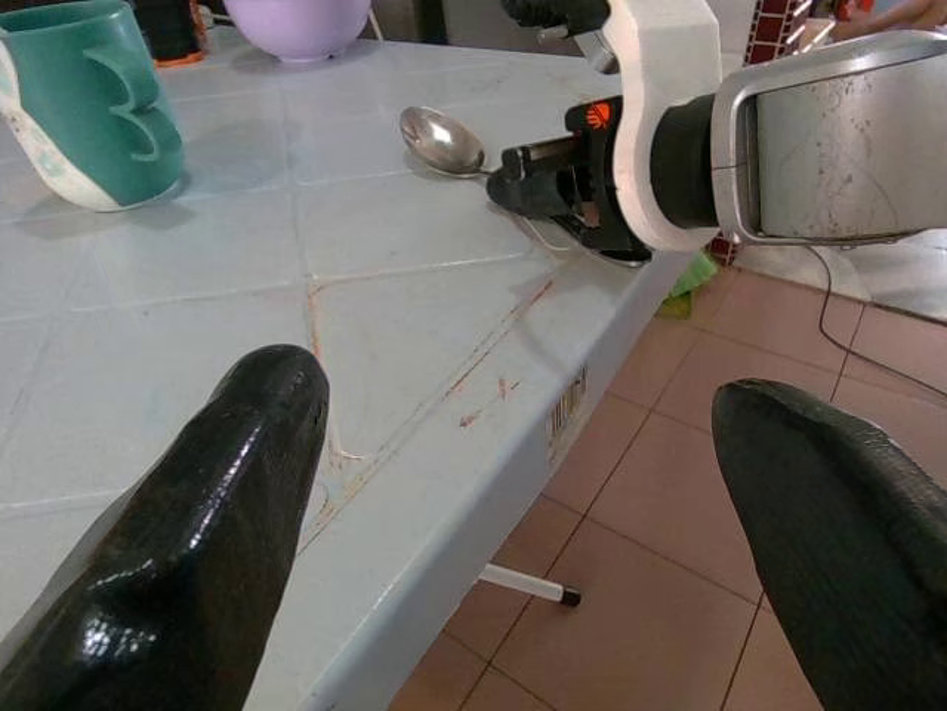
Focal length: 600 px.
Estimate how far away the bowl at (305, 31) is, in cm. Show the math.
Actual span ~ 10.9 cm
Endpoints: (240, 31), (360, 31)
Apparent span = 360 - 240 = 120 px
Depth = focal length * actual span / apparent span = 600 * 10.9 / 120 = 54.5 cm
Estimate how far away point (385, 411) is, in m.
0.20
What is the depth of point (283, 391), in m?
0.08
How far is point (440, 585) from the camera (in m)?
0.17
